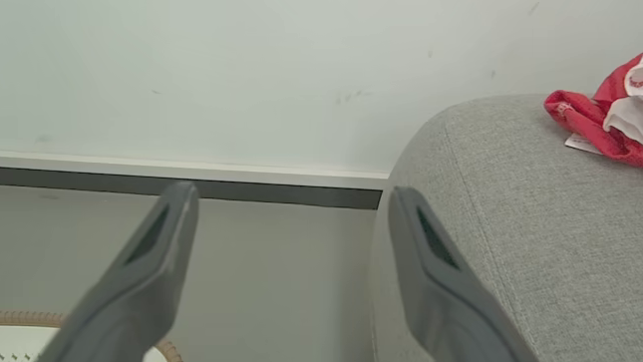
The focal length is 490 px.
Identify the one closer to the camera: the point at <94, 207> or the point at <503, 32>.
point at <503, 32>
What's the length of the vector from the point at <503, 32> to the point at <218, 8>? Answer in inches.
14.9
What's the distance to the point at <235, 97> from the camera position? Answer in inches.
28.1
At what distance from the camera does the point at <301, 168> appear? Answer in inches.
30.8
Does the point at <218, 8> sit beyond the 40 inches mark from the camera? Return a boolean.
false
